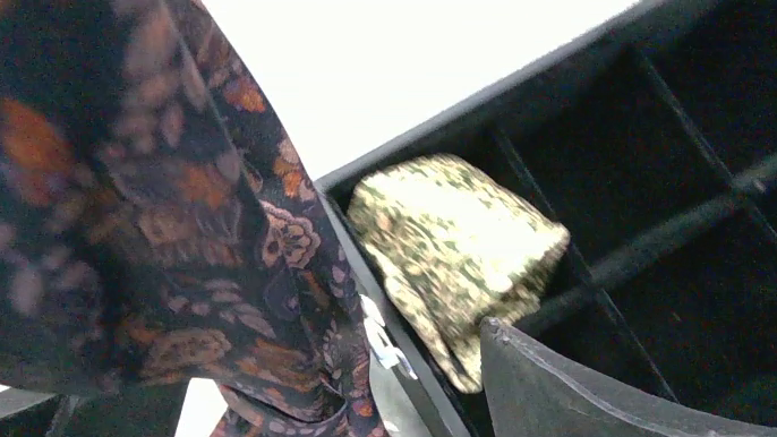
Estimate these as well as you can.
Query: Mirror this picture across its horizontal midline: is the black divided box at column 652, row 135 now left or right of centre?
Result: Right
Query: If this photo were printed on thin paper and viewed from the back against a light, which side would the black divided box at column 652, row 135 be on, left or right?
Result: Left
